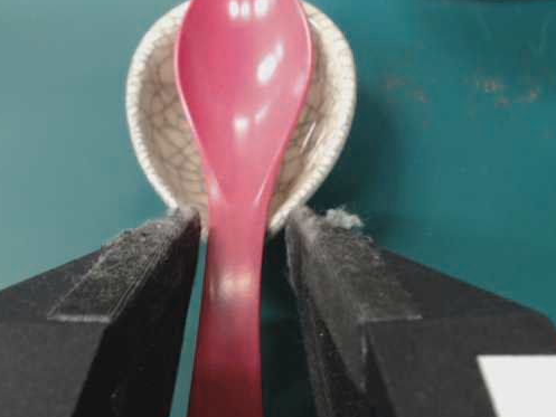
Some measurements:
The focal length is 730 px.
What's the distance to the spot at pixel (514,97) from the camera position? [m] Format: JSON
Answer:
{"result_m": 0.232}
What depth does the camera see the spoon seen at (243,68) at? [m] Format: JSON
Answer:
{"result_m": 0.199}
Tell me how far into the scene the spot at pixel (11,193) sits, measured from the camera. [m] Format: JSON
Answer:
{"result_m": 0.207}
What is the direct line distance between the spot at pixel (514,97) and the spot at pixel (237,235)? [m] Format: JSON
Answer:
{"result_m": 0.108}
